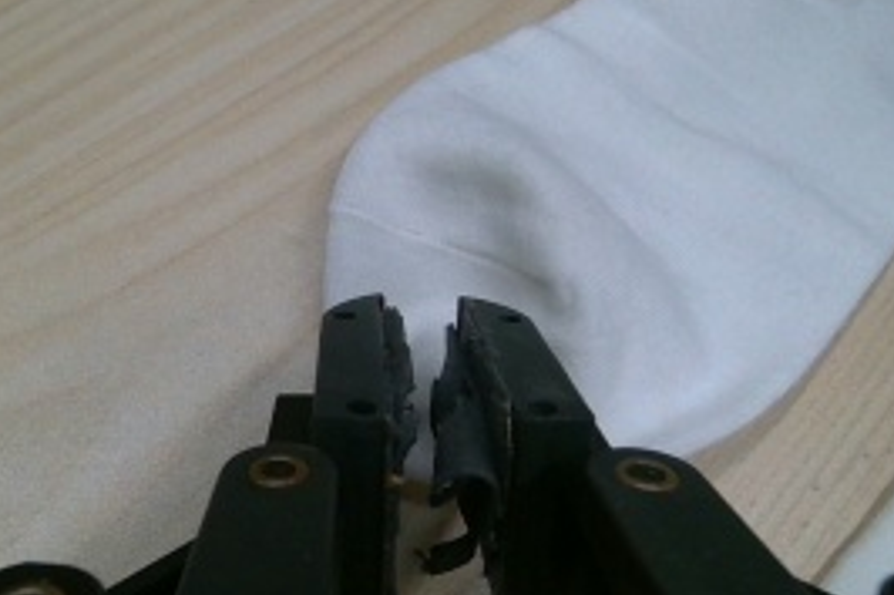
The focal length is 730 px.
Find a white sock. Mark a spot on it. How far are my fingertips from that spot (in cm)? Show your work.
Where the fingertips would meet: pixel (422, 374), depth ≈ 11.4 cm
White sock: pixel (660, 176), depth ≈ 13.0 cm
Ahead = object depth - fingertip depth = 13.0 - 11.4 = 1.6 cm
Right of the fingertips ≈ 4.4 cm
Down from the fingertips ≈ -3.4 cm
Straight-line distance = sqrt(ahead^2 + right^2 + down^2) = sqrt(1.6^2 + 4.4^2 + (-3.4)^2) = 5.8 cm
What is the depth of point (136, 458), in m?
0.108
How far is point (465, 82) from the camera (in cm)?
13.7
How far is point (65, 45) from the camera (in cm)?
14.5
